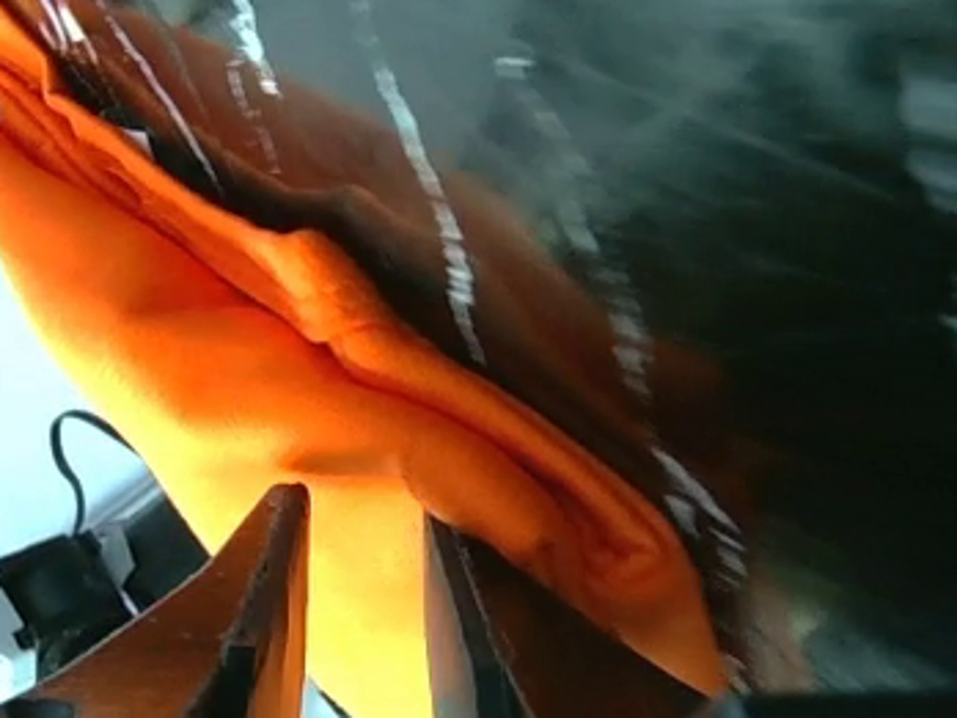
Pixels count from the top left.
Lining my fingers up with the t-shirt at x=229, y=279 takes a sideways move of 2.1 cm left.
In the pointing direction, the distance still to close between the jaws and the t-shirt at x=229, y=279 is 3.7 cm.
